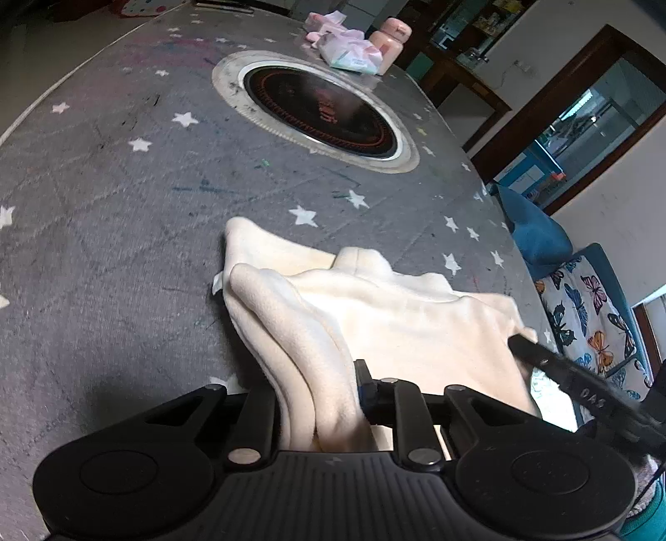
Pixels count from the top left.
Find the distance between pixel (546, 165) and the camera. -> Approx. 245.6 cm
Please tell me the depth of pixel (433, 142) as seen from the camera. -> Approx. 49.0 cm
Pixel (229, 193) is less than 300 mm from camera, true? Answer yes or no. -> Yes
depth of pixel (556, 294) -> Approx. 115.1 cm
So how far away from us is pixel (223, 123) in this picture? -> Approx. 24.7 cm
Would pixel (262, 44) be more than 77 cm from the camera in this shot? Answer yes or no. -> No
